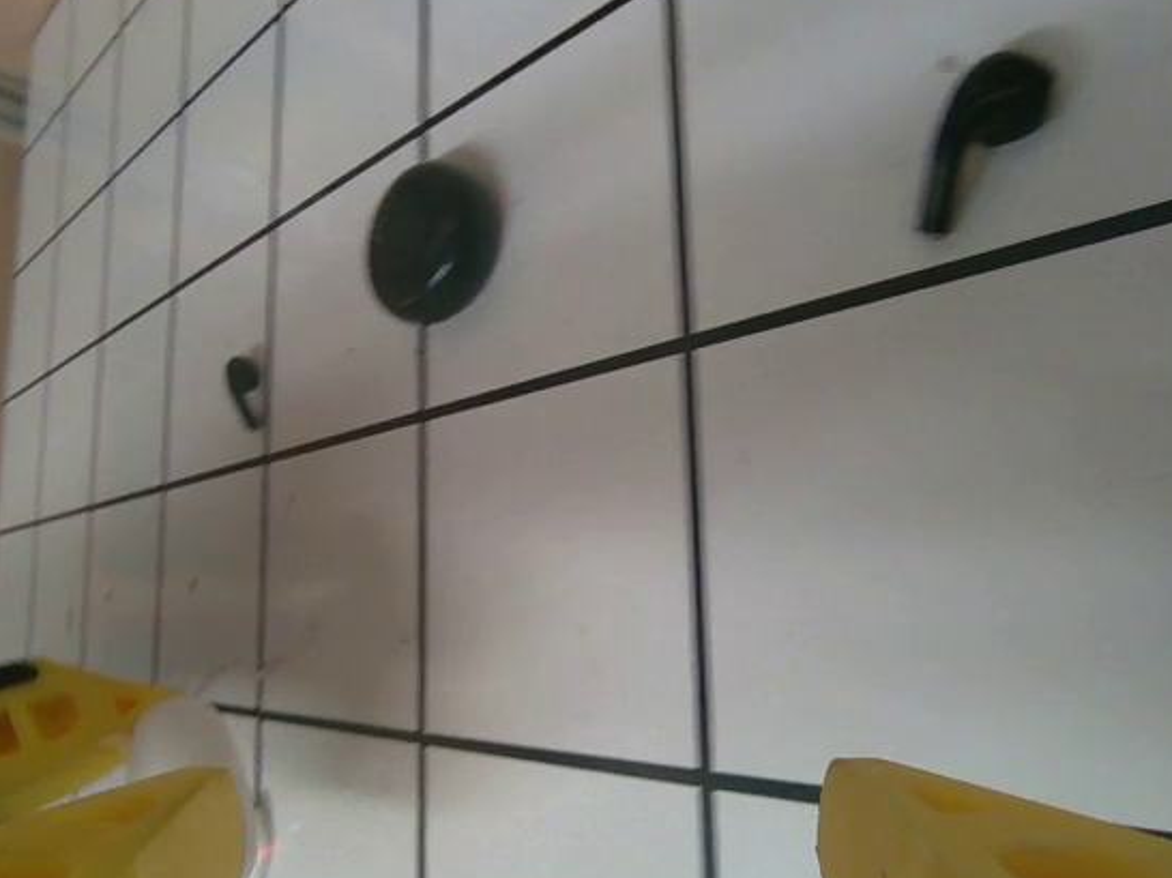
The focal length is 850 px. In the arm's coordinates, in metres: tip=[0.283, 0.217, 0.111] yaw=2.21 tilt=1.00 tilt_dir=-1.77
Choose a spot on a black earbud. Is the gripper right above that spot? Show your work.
Black earbud: at (999, 104)
Going straight down, the gripper lands at: (901, 744)
Error right in the image ~ 0.036 m
Error up in the image ~ 0.112 m
Image right, in the arm's axes = (cos(yaw), sin(yaw)) = (cos(2.21), sin(2.21)) = (-0.597, 0.803)
Image up, in the arm's axes = (-sin(yaw), cos(yaw)) = (-0.803, -0.597)
Move = error right * image right + error up * image up = 0.036 * (-0.597, 0.803) + 0.112 * (-0.803, -0.597) = (-0.111, -0.038) m
Target = tip + move = (0.283, 0.217) + (-0.111, -0.038) = (0.172, 0.179) m
Distance to move = sqrt((-0.111)**2 + (-0.038)**2) = 0.117 m
Lined up (within 0.02 m)? 0.117 >= 0.02, so no
